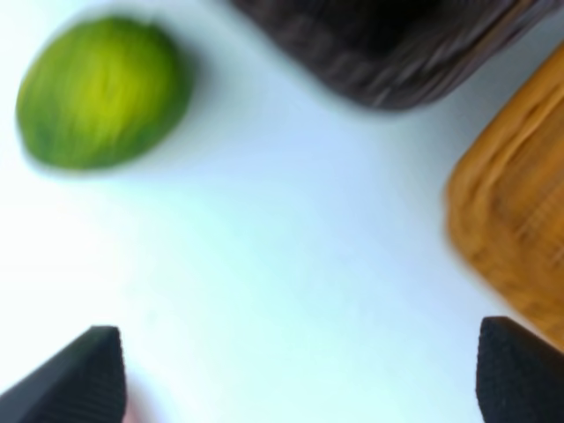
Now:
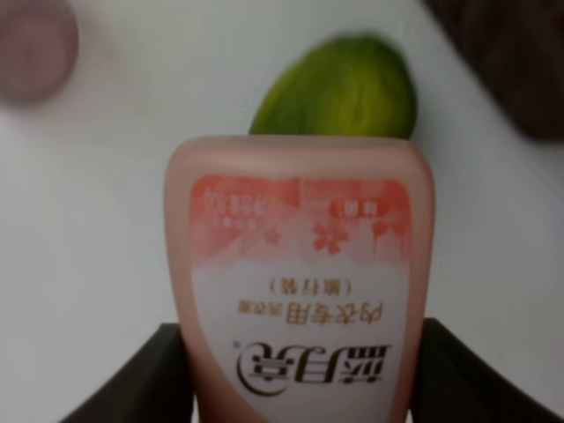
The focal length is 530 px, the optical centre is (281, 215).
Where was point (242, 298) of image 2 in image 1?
out of view
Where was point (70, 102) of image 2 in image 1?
out of view
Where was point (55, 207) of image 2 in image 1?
out of view
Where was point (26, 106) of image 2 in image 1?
out of view
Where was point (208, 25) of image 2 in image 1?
out of view
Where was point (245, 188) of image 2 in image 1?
out of view
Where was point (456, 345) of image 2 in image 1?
on the gripper
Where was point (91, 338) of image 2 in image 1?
out of view
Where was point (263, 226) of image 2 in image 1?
out of view
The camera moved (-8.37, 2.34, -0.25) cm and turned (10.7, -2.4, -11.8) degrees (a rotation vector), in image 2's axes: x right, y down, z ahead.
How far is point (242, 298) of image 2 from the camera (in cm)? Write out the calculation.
In image 1: out of view, so can't triangulate
Estimated depth ≈ 9.4 cm
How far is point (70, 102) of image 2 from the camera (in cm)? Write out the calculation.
In image 1: out of view, so can't triangulate
Estimated depth ≈ 27.9 cm
